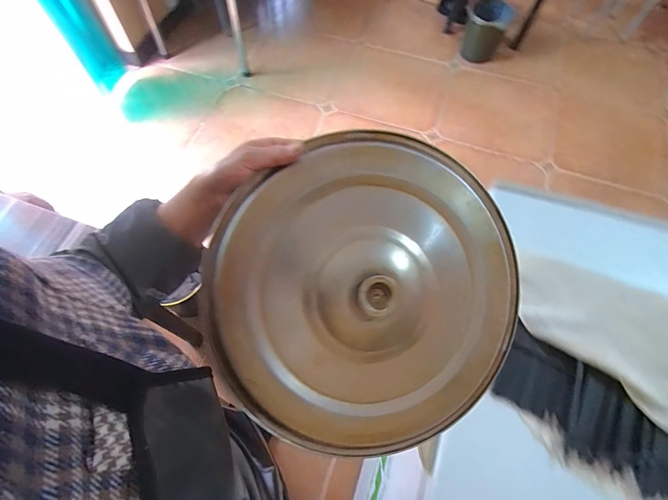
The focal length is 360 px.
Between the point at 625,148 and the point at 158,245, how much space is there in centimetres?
272.7

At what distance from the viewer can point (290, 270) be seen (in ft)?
1.278

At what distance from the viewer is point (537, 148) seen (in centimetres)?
197.2

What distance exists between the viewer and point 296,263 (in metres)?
0.390

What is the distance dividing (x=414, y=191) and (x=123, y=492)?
0.359 metres

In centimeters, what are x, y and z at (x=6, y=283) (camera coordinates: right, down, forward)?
(-19.4, 2.0, 20.7)

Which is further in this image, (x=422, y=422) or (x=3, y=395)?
(x=422, y=422)

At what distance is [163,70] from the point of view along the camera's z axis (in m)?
2.224

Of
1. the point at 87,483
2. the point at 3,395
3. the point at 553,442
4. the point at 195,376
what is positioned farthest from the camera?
the point at 553,442

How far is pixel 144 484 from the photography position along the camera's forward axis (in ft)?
0.723

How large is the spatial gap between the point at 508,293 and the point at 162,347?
0.368 metres

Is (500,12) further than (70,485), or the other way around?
(500,12)

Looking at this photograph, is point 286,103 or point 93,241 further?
point 286,103

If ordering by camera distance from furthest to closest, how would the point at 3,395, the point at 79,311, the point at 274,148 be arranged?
1. the point at 274,148
2. the point at 79,311
3. the point at 3,395

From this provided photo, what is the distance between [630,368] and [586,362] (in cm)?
5.4

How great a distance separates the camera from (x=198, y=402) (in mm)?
287

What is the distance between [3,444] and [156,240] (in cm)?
27.6

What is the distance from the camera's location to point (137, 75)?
6.889 ft

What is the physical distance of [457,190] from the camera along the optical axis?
1.416ft

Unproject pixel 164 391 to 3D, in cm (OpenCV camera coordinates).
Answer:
(-12.6, 10.5, 26.1)

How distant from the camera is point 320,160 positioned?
371 mm

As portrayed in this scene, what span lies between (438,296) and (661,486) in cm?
38.8

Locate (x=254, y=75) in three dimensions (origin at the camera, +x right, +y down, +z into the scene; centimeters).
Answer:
(-51.5, -112.6, 227.6)
